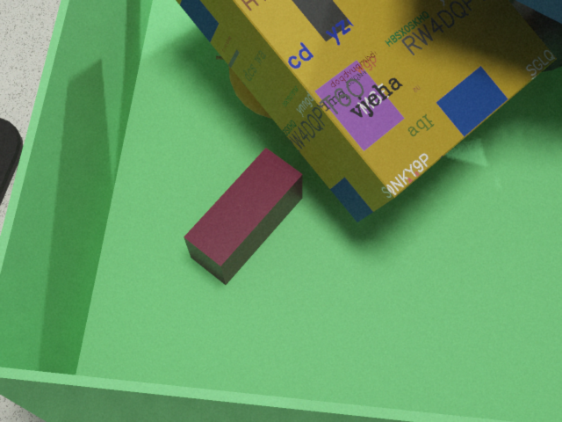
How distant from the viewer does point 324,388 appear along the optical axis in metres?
0.565

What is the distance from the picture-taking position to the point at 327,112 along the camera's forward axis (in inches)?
19.77

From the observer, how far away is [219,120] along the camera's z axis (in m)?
0.648

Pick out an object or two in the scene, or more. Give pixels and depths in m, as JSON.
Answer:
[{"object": "block", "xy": [245, 215], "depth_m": 0.572}]

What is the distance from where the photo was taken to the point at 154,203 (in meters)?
0.621

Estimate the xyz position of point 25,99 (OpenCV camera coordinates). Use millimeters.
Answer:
(-200, -87, 662)

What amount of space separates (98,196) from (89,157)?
4.0 centimetres

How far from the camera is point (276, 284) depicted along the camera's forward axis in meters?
0.595

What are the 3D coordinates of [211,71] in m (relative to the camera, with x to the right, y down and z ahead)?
(-0.055, -0.110, 0.665)

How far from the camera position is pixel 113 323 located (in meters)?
0.586

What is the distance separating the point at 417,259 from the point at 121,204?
0.719 feet

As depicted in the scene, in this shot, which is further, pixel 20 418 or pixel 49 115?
pixel 20 418

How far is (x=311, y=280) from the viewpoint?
595mm

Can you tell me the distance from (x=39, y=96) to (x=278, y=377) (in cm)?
24.3

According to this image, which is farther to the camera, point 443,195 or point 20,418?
point 443,195

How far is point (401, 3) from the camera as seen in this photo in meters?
0.538

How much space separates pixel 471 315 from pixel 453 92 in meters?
0.157

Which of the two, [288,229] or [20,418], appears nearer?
[20,418]
